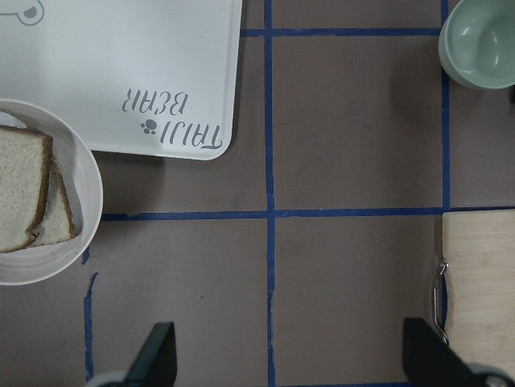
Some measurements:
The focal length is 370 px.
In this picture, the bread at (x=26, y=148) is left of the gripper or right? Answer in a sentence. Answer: With respect to the fingers, the bread at (x=26, y=148) is located on the left.
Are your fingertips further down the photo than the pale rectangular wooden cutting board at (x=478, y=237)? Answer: Yes.
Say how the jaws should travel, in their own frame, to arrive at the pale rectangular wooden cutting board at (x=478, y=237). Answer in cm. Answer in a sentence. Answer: In the gripper's own frame, the offset from the fingertips to the pale rectangular wooden cutting board at (x=478, y=237) is 27.4 centimeters right, 3.6 centimeters down and 32.8 centimeters forward.
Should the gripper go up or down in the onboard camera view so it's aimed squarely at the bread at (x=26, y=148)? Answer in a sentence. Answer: For the jaws to point directly at the bread at (x=26, y=148), the camera frame direction is up.
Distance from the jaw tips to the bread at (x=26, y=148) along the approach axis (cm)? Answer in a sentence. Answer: The approach depth from the fingertips to the bread at (x=26, y=148) is about 24.7 centimeters.
